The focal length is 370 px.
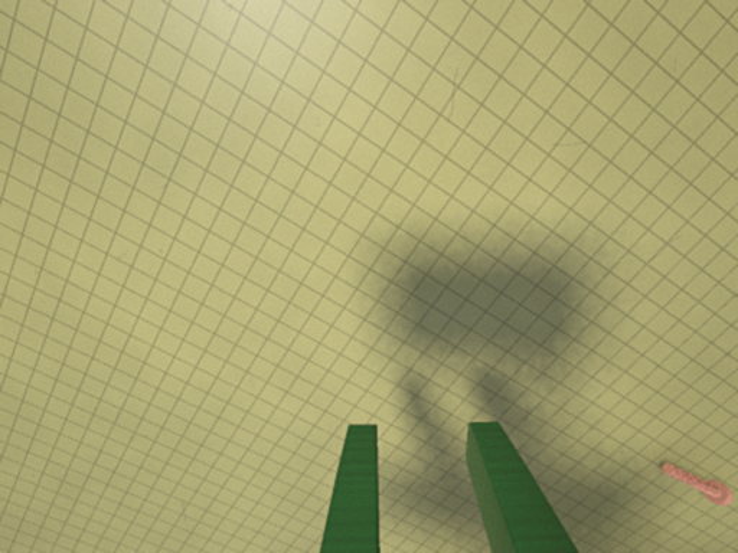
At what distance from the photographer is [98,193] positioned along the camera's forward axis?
0.123 meters

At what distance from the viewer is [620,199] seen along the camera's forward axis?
12.3cm

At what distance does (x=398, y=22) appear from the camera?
10.5cm

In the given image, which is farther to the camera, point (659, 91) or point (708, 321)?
point (708, 321)

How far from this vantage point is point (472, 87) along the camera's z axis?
0.365ft

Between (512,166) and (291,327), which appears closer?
(512,166)

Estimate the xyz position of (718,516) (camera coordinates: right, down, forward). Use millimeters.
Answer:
(166, 114, 175)

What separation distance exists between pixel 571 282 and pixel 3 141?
0.644 feet

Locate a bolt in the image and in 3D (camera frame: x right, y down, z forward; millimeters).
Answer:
(709,486), at (148, 91, 160)

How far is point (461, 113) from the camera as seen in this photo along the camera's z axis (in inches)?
4.48

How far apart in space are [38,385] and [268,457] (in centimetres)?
9.9

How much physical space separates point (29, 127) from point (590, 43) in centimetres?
17.3

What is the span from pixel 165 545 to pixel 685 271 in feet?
0.855

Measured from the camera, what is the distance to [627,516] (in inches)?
6.91

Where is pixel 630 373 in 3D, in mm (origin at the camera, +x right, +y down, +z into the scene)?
(105, 39, 147)

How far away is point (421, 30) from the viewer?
106 mm

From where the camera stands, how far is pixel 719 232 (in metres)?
0.127
